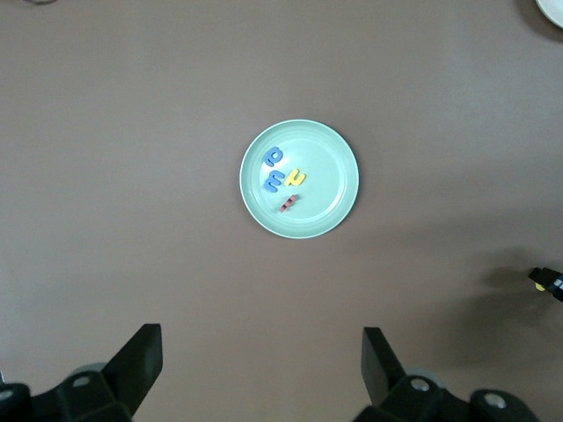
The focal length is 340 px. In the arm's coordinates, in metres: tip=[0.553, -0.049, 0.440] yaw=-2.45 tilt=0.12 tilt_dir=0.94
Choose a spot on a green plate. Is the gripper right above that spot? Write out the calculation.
Green plate: at (329, 207)
Where the gripper would land: (307, 220)
Gap right in the picture ≈ 0.039 m
Gap up in the picture ≈ 0.024 m
Picture right, in the arm's axes = (cos(yaw), sin(yaw)) = (cos(-2.45), sin(-2.45)) = (-0.770, -0.638)
Picture up, in the arm's axes = (-sin(yaw), cos(yaw)) = (0.638, -0.770)
Move = gap right · picture right + gap up · picture up = 0.039 · (-0.770, -0.638) + 0.024 · (0.638, -0.770) = (-0.015, -0.043) m
Target = tip + move = (0.553, -0.049) + (-0.015, -0.043) = (0.538, -0.092) m
Length of the move = √((-0.015)² + (-0.043)²) = 0.046 m
Lined up (within 0.02 m)? 0.046 ≥ 0.02, so no
